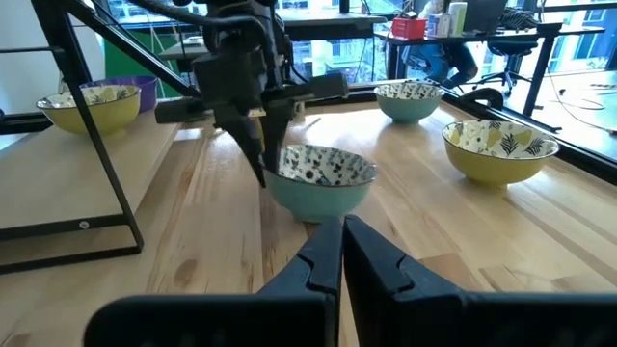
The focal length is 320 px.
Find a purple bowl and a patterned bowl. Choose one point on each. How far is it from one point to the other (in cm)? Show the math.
Purple bowl: at (148, 94), depth ≈ 52.4 cm
Patterned bowl: at (403, 107), depth ≈ 52.9 cm
Difference in the image plane ≈ 42.9 cm
Depth difference = 52.9 − 52.4 = 0.5 cm
Straight-line distance = √(difference in the image plane² + depth difference²) = √(42.9² + 0.5²) = 42.9 cm
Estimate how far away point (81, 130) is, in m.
0.407
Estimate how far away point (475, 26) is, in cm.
229.0
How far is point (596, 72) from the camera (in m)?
3.996
